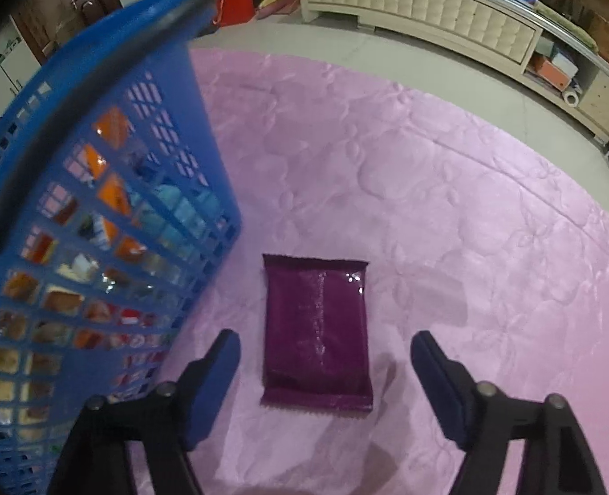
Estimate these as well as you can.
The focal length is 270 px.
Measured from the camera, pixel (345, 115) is 17.2 centimetres away.
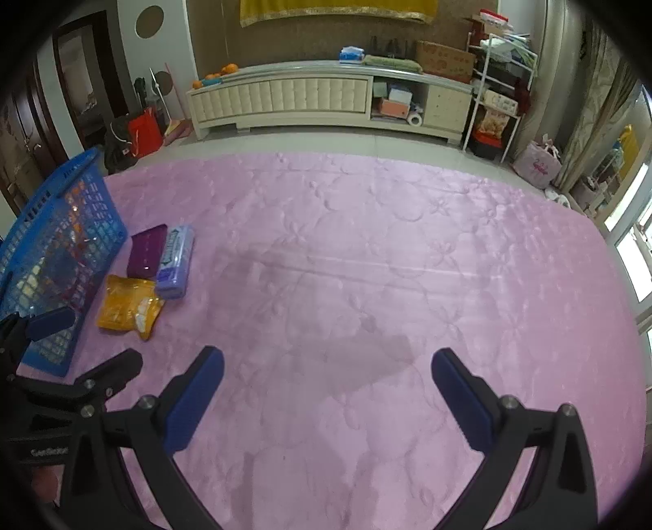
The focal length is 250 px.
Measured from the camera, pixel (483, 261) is 22.3 centimetres away.
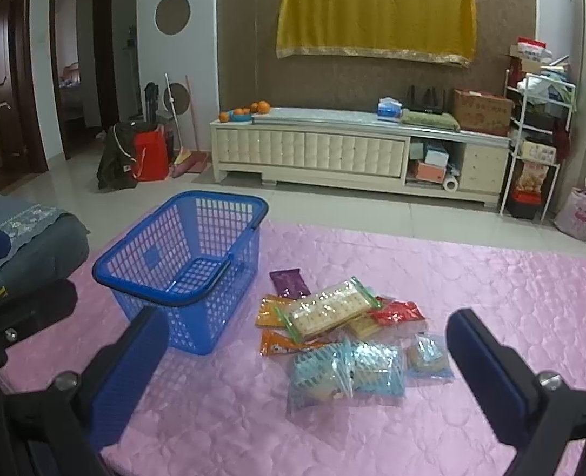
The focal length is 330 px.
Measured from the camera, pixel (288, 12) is 159.5 centimetres away.
